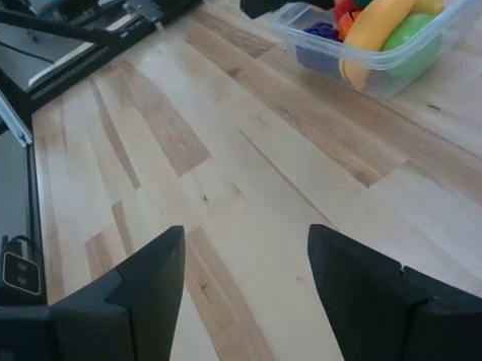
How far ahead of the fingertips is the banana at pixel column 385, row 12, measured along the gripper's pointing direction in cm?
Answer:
24.2 centimetres
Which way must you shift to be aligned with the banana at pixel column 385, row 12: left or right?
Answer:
right
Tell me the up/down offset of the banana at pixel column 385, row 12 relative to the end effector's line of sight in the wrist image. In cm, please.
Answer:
up: 9.5 centimetres
